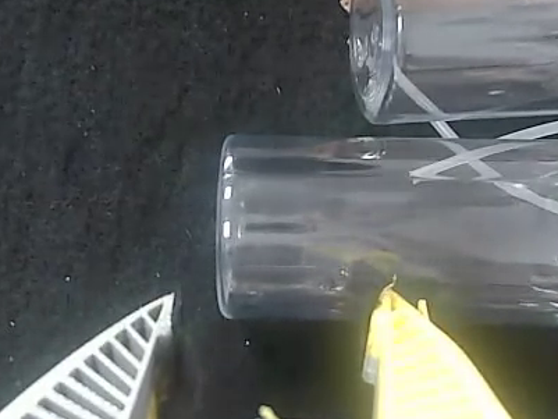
which is deeper the point at <505, 231> or the point at <480, 362>
=> point at <480, 362>
When you look at this photo, can you tell me which of the two, the point at <195, 401> or the point at <63, 21>, is positioned farther away from the camera that took it?
=> point at <63, 21>
Camera distance of the point at <352, 352>? In inches, please. Just the number.
=> 6.4
The point at <380, 42> is how far from the camera? In inches, please. Just the number.
=> 5.9
